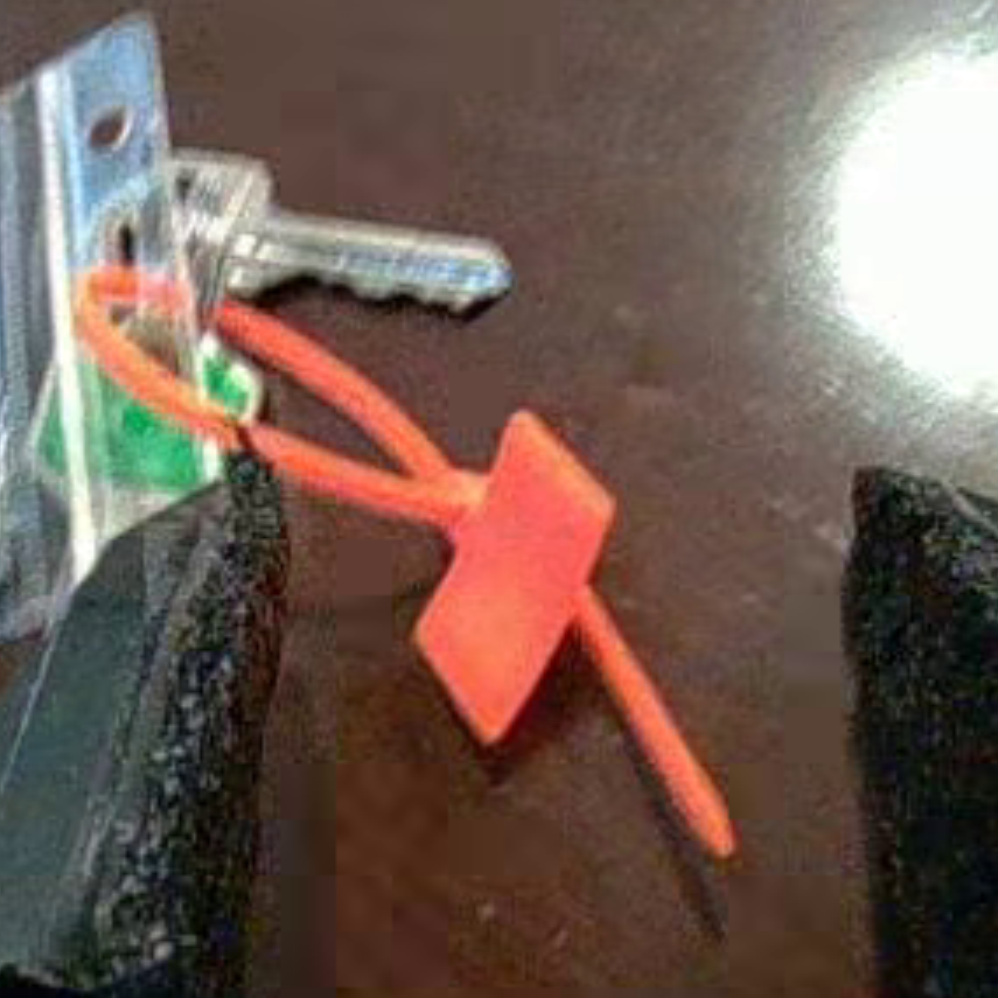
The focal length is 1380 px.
Operator: Which of the silver key near (250, 246) or the red tag near (530, 544) would a wiper moving downward from the image's top border reach sooner?
Robot: the silver key
Operator: If pixels are streamed from the bottom row upward, does the silver key near (250, 246) arrive before the red tag near (530, 544)?
Robot: no
Operator: If the camera pans left, will the silver key near (250, 246) drift toward the middle of the frame?
Robot: yes
Operator: To keep the red tag near (530, 544) from colliding with the silver key near (250, 246), which sideways direction in the image should it not be moved, right or left?
Robot: left
